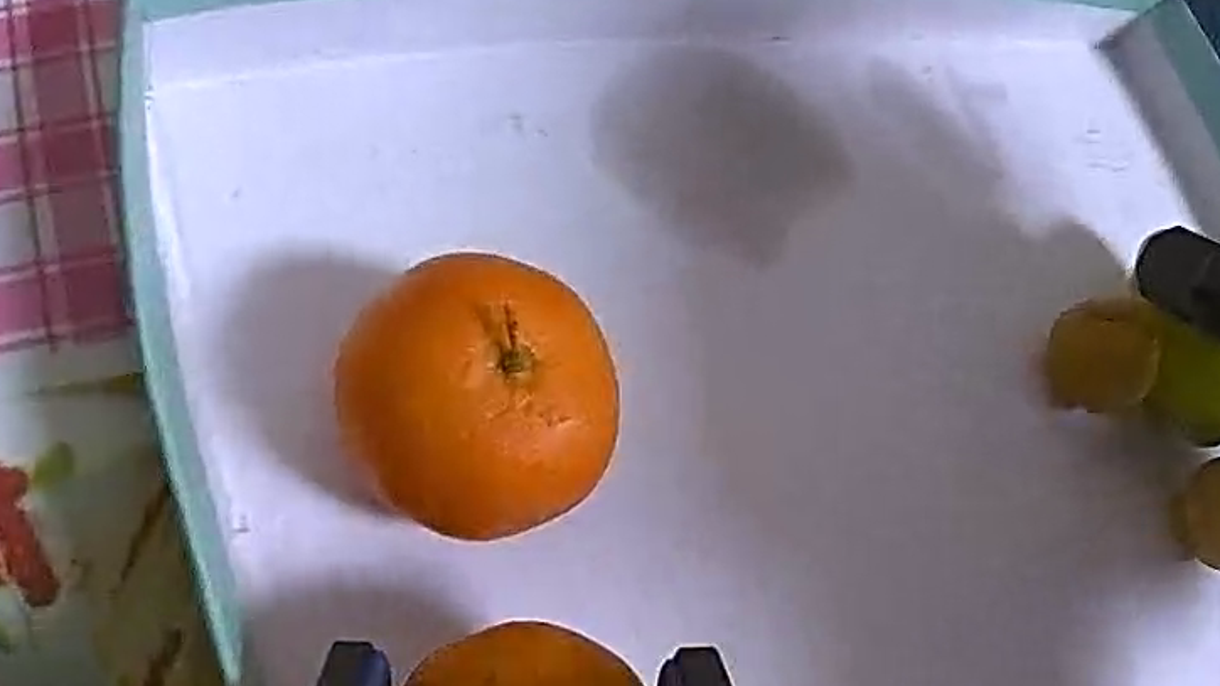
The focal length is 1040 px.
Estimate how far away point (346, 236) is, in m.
0.162
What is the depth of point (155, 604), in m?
0.136
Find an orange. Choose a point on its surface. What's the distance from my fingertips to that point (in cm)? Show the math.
Where the fingertips would meet: at (506, 665), depth: about 13.1 cm
Orange: at (479, 373), depth: about 12.6 cm
Ahead = object depth - fingertip depth = 12.6 - 13.1 = -0.5 cm
Right of the fingertips: about -0.3 cm
Down from the fingertips: about -3.7 cm
Straight-line distance = sqrt(ahead^2 + right^2 + down^2) = sqrt((-0.5)^2 + (-0.3)^2 + (-3.7)^2) = 3.7 cm
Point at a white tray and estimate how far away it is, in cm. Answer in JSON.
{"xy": [826, 176], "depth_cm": 20.0}
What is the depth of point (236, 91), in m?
0.164
